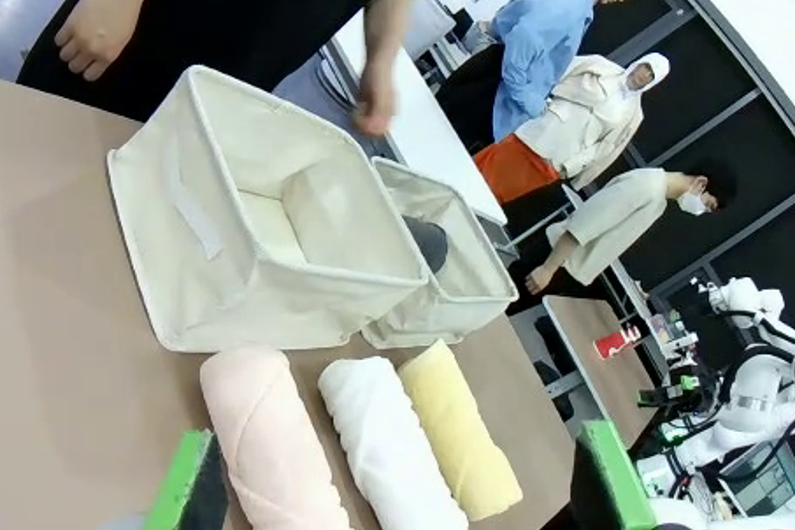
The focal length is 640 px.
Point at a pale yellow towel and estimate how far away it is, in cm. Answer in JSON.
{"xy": [479, 474], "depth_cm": 69.5}
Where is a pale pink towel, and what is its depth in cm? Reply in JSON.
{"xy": [272, 450], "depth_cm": 46.0}
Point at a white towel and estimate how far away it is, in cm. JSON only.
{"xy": [397, 474], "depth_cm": 57.1}
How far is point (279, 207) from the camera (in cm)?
77.4
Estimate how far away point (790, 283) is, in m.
3.681
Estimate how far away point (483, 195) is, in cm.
173.2
